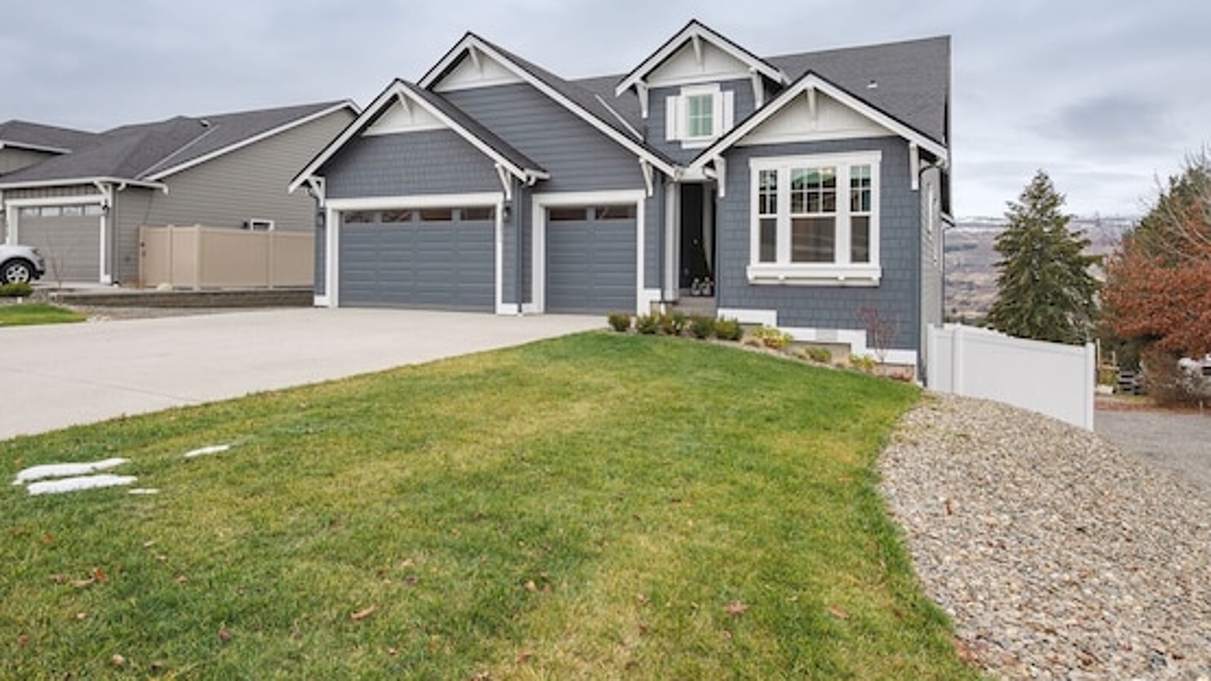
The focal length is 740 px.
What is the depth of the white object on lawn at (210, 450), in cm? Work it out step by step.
Edges: (182, 455), (231, 448)
Actual size ≈ 34.4 cm
Apparent size = √((231 - 182)² + (455 - 448)²) = 49 px
Distance = focal length × actual size / apparent size = 740 × 34.4 / 49 = 519.5 cm
